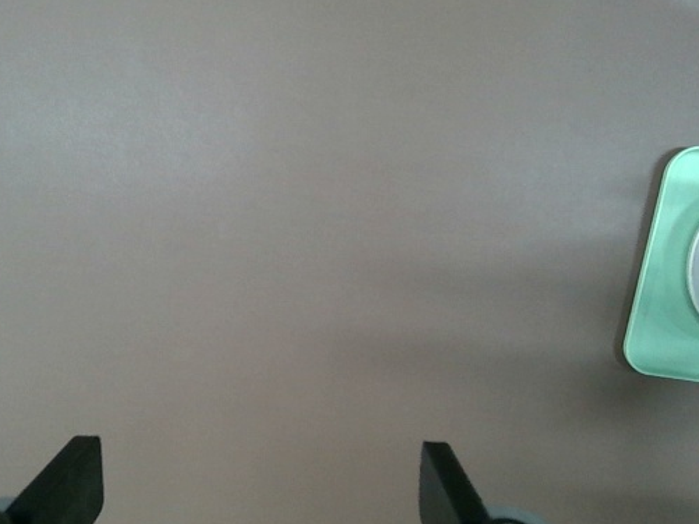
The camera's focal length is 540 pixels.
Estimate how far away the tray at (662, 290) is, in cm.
63.0
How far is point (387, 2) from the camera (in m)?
0.584
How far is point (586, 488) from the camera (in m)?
0.654
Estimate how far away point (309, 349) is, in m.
0.629
